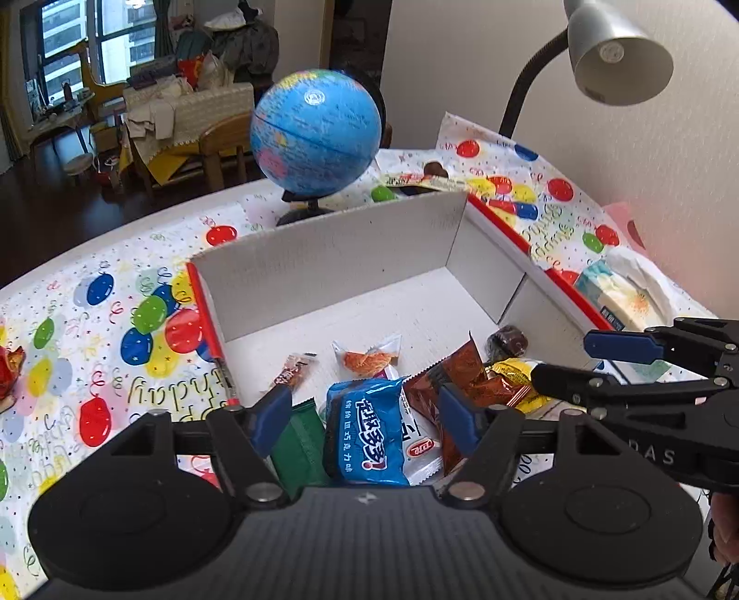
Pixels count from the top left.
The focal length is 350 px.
Range to the point at column 495, row 189, in centimeters? Answer: Depth: 51.8 centimetres.
Which one is deeper in the image, the point at column 256, row 389 or the point at column 372, row 255? Answer: The point at column 372, row 255 is further.
Who is nearer to the camera, the box at column 333, row 259 or the blue packet at column 370, row 434? Answer: It's the blue packet.
